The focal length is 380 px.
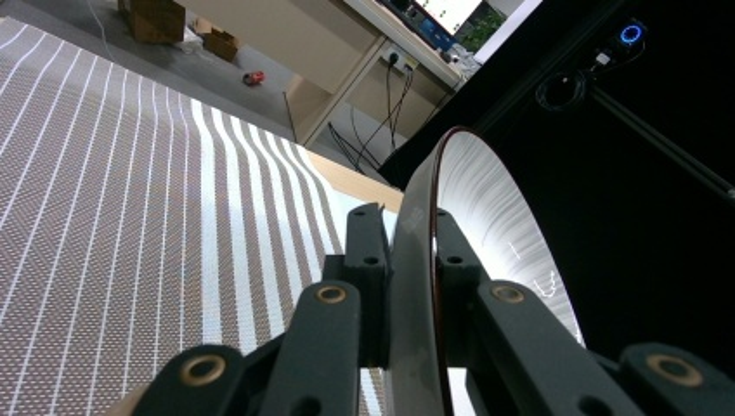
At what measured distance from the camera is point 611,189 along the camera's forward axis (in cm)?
126.4

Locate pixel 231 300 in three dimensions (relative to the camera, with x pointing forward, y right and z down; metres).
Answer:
(0.246, -0.088, 0.060)

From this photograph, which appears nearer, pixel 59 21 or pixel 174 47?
pixel 59 21

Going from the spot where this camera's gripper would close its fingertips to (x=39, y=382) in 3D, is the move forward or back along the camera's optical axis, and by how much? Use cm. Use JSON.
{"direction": "forward", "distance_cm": 4.5}

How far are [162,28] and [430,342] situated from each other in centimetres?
198.7

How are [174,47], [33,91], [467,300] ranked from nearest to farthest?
1. [467,300]
2. [33,91]
3. [174,47]

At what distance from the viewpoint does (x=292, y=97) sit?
2.13 meters

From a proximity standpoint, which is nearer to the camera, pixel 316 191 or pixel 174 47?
pixel 316 191

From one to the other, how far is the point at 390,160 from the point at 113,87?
154.7 cm

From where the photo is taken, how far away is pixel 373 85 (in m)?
1.75

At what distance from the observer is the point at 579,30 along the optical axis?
1.34 m

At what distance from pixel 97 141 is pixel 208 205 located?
85mm

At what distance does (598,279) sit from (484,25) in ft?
9.07

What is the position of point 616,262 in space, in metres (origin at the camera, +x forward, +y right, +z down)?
(1.205, 0.807, 0.175)

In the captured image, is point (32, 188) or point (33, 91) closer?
point (32, 188)

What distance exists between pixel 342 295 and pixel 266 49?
65.04 inches

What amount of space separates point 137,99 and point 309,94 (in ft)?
5.66

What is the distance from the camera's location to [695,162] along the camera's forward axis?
109.2cm

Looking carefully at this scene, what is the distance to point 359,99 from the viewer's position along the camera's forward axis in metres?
1.80

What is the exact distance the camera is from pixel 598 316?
3.955 ft

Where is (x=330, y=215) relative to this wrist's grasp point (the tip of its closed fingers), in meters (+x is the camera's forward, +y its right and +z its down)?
(0.277, -0.047, 0.000)

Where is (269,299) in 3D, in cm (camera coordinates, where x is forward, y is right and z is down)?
(26.7, -6.9, 6.5)

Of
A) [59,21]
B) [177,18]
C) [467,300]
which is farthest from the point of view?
[177,18]

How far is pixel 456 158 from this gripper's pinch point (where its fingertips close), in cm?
7.0

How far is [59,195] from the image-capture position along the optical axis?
218mm

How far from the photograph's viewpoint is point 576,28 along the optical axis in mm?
1356

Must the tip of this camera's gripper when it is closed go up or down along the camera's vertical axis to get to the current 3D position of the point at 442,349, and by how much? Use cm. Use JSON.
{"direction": "down", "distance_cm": 1.8}
